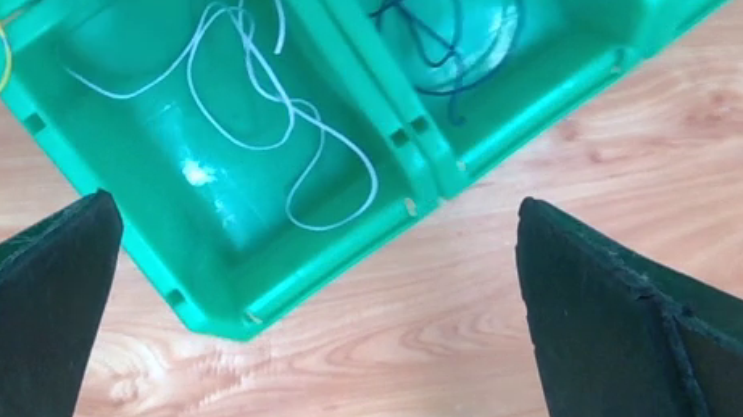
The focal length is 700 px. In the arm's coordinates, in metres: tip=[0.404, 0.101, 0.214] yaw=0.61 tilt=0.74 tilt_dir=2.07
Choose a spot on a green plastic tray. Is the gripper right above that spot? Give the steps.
Green plastic tray: pixel (234, 266)
Going straight down, the gripper lands at: (273, 100)
Gap right in the picture ≈ -0.020 m
Gap up in the picture ≈ -0.087 m
Picture right, in the arm's axes = (cos(yaw), sin(yaw)) = (cos(0.61), sin(0.61)) = (0.820, 0.573)
Picture up, in the arm's axes = (-sin(yaw), cos(yaw)) = (-0.573, 0.820)
Move = gap right × picture right + gap up × picture up = -0.020 × (0.820, 0.573) + (-0.087) × (-0.573, 0.820) = (0.033, -0.083) m
New position = tip + move = (0.404, 0.101) + (0.033, -0.083) = (0.437, 0.018) m
Distance to move = √(0.033² + (-0.083)²) = 0.089 m
Lined up (within 0.02 m)? 0.089 ≥ 0.02, so no
